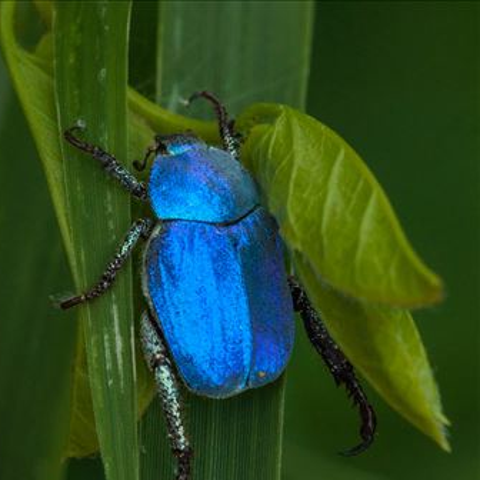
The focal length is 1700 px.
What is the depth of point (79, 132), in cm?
5.7
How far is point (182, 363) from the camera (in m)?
0.06
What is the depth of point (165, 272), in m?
0.06
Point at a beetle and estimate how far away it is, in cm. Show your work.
Location: (210, 283)
Endpoints: (189, 99), (352, 450)
Size in pixels = √((352 − 189)² + (450 − 99)²) = 387 px
Real size ≈ 1.3 cm
Distance from the camera = focal length × real size ÷ size in pixels = 1700 × 1.3 ÷ 387 = 5.7 cm
